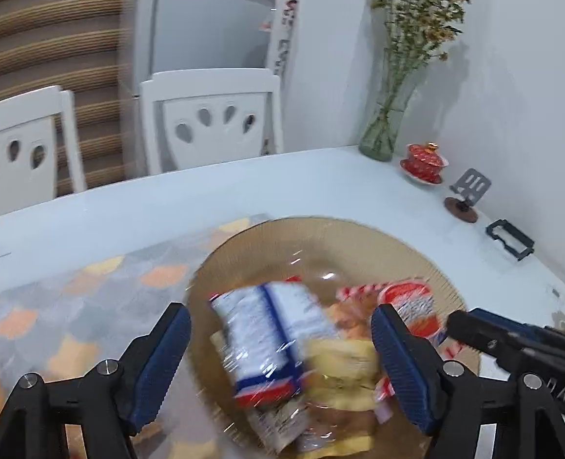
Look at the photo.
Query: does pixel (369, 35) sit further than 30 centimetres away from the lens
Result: yes
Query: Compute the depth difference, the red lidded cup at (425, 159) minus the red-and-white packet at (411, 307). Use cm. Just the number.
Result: 38.3
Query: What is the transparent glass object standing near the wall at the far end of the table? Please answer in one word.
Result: Vase
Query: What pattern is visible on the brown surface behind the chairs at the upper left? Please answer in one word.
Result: Stripes
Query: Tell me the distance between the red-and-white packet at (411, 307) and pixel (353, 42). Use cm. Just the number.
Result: 61.9
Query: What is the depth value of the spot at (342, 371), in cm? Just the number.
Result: 18.5
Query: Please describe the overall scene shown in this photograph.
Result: A white table stands in a room with pale walls, with white chairs along its far side and a patterned covering over part of its surface. A round brown container holding several colourful packets sits on the table, while dried flowers, a red lidded cup and small dark items are arranged near the wall. Dark gripper fingers extend into the view from the bottom of the image.
